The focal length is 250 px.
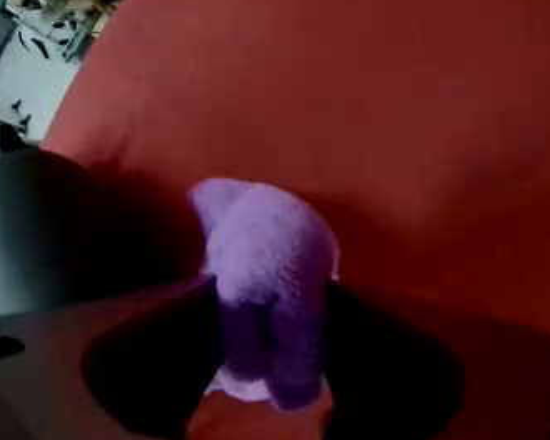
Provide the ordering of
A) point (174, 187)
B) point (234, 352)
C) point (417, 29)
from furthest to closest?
point (174, 187) → point (417, 29) → point (234, 352)

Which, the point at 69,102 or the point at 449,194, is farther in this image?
the point at 69,102

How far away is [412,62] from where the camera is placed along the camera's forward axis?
0.133 metres

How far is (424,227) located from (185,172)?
175 millimetres

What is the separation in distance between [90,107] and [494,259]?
41.1 centimetres

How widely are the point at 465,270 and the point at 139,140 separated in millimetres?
276

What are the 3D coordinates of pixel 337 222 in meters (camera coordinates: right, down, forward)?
(0.039, 0.002, 0.157)

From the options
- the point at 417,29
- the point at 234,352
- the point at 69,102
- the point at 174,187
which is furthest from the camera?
the point at 69,102

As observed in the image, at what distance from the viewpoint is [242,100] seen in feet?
0.576

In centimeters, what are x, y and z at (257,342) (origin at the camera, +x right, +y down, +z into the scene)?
(-0.7, 5.0, 10.2)

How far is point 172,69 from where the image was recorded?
20.1 cm

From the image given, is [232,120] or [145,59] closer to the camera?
[232,120]

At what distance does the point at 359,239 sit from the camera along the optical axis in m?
0.153

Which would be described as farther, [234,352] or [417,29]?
[417,29]

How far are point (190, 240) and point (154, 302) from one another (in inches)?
4.74

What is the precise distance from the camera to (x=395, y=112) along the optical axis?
14.0 centimetres

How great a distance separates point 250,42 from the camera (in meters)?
0.172

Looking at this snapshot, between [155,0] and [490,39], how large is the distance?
359 mm

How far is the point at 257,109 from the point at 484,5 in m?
0.197

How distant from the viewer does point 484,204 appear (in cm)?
12.7

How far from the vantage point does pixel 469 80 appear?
122 millimetres

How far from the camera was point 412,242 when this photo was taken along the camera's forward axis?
0.468 feet

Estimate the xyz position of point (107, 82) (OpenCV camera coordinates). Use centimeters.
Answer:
(-20.6, -15.4, 23.7)
